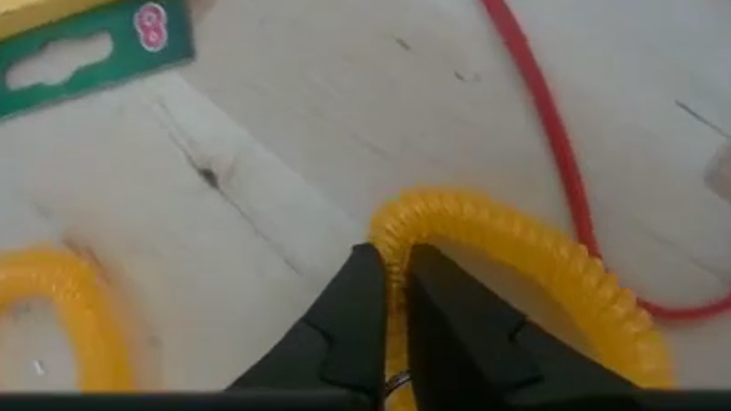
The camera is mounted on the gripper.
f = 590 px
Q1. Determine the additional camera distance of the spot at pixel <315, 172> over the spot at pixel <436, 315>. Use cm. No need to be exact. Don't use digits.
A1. Four centimetres.

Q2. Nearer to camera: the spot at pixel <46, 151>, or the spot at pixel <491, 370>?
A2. The spot at pixel <491, 370>.

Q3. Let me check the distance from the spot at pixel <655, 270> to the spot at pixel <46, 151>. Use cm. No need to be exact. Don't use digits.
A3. Thirteen centimetres.

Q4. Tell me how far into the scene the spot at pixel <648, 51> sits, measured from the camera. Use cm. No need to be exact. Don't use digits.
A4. Eleven centimetres.

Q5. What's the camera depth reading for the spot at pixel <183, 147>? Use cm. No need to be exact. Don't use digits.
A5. Thirteen centimetres.

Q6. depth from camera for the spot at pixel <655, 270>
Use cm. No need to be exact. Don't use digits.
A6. Ten centimetres.

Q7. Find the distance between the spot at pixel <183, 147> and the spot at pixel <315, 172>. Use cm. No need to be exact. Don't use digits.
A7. Three centimetres.

